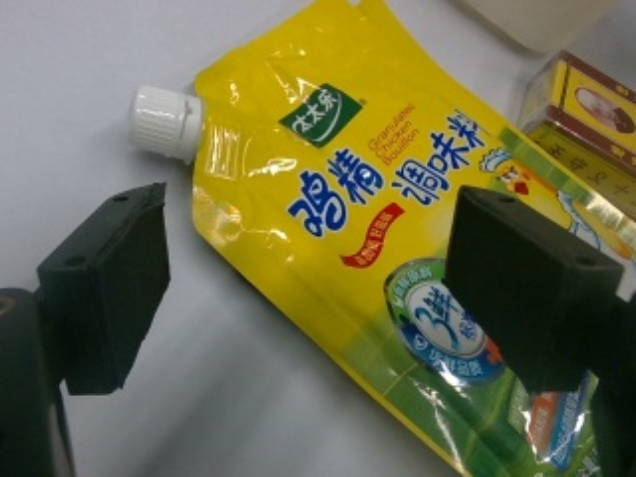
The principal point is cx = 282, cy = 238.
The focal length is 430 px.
Camera-frame coordinates of the yellow pouch (x right, y down, z forward), in centimetres?
Answer:
[2.6, -4.0, 16.6]
